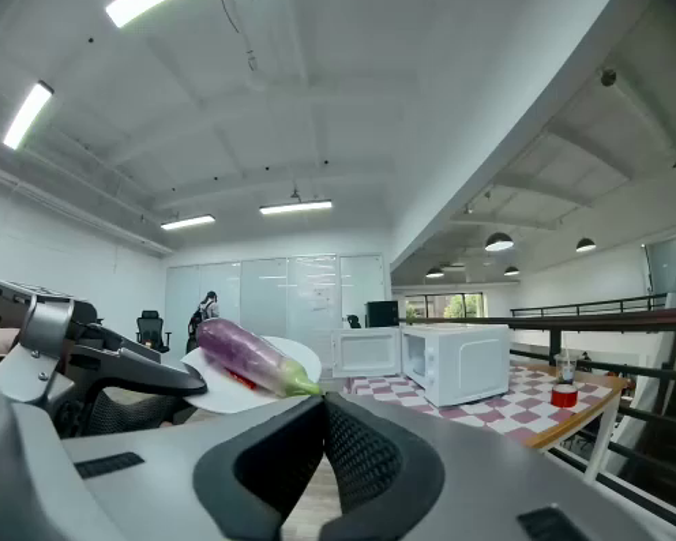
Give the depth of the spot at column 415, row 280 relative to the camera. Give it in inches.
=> Relative to the camera, the spot at column 415, row 280 sits at a depth of 214.1 in.
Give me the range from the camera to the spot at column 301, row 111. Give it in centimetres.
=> The spot at column 301, row 111 appears at a camera distance of 255.7 cm.
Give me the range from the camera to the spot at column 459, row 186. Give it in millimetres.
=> The estimated depth of the spot at column 459, row 186 from the camera is 1757 mm.
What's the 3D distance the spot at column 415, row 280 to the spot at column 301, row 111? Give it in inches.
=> The spot at column 415, row 280 and the spot at column 301, row 111 are 181.4 in apart.
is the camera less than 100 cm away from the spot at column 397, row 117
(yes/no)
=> no
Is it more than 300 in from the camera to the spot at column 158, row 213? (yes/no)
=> no
